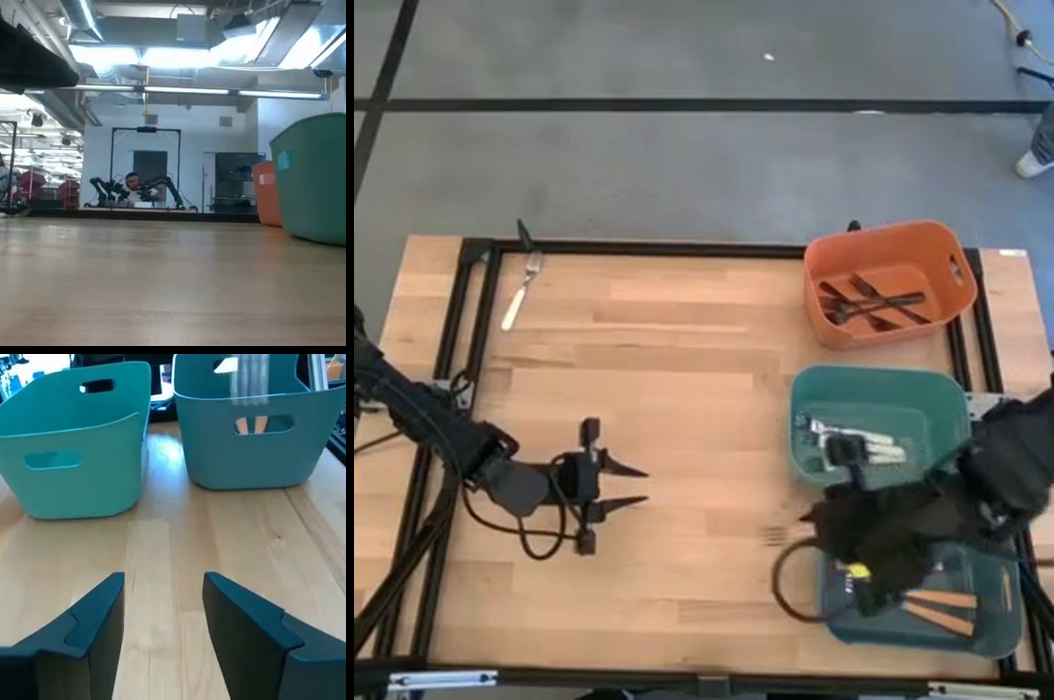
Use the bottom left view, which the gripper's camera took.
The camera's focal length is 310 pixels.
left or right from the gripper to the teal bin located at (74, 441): left
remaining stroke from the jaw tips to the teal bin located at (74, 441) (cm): 22
